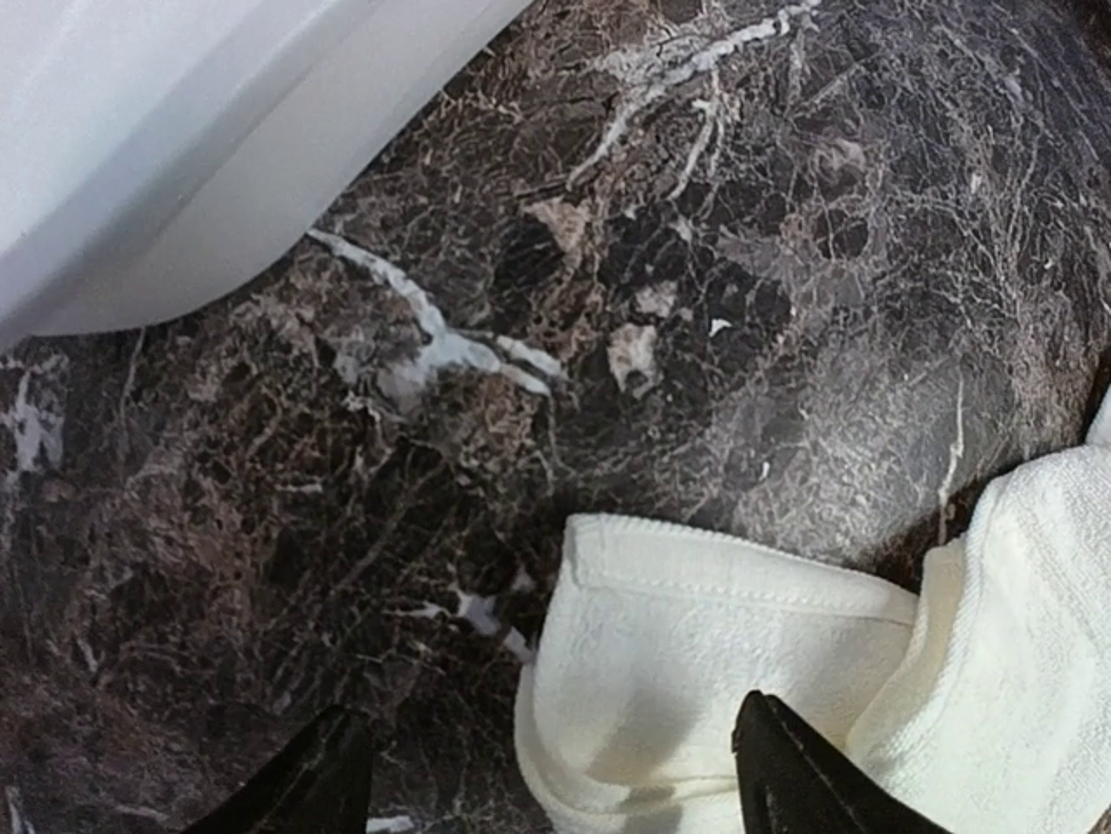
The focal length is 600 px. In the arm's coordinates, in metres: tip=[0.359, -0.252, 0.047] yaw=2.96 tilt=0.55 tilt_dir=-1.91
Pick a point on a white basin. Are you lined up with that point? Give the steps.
White basin: pixel (179, 134)
Spot straight below the gripper: (550, 716)
Error right in the picture ≈ -0.044 m
Error up in the picture ≈ 0.080 m
Picture right, in the arm's axes = (cos(yaw), sin(yaw)) = (cos(2.96), sin(2.96)) = (-0.984, 0.181)
Picture up, in the arm's axes = (-sin(yaw), cos(yaw)) = (-0.181, -0.984)
Move = error right · picture right + error up · picture up = -0.044 · (-0.984, 0.181) + 0.080 · (-0.181, -0.984) = (0.029, -0.087) m
Target = tip + move = (0.359, -0.252) + (0.029, -0.087) = (0.388, -0.339) m
Length of the move = √(0.029² + (-0.087)²) = 0.092 m
Lined up (within 0.02 m)? 0.092 ≥ 0.02, so no
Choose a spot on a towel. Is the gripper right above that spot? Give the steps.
Towel: pixel (966, 694)
Spot straight below the gripper: (550, 716)
Error right in the picture ≈ 0.085 m
Error up in the picture ≈ -0.004 m
Picture right, in the arm's axes = (cos(yaw), sin(yaw)) = (cos(2.96), sin(2.96)) = (-0.984, 0.181)
Picture up, in the arm's axes = (-sin(yaw), cos(yaw)) = (-0.181, -0.984)
Move = error right · picture right + error up · picture up = 0.085 · (-0.984, 0.181) + (-0.004) · (-0.181, -0.984) = (-0.083, 0.019) m
Target = tip + move = (0.359, -0.252) + (-0.083, 0.019) = (0.276, -0.233) m
Length of the move = √((-0.083)² + 0.019²) = 0.085 m
Lined up (within 0.02 m)? 0.085 ≥ 0.02, so no
